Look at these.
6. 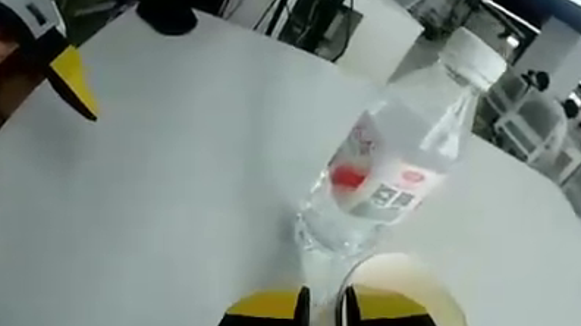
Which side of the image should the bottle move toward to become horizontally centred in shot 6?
Left
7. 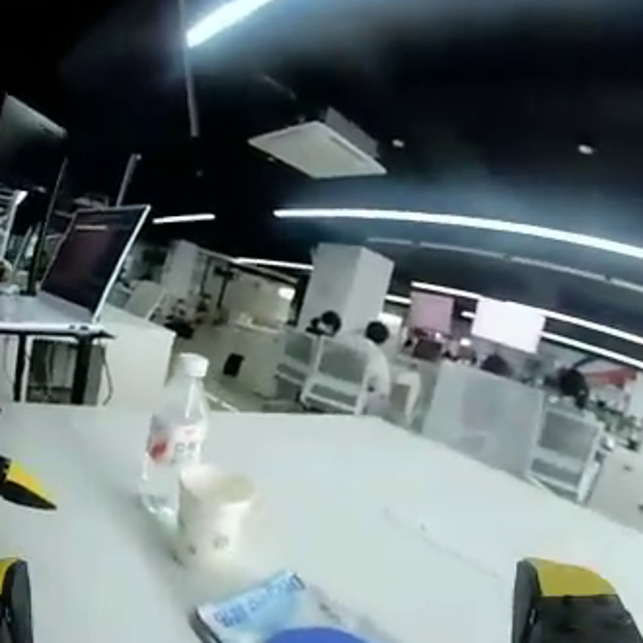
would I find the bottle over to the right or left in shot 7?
Left
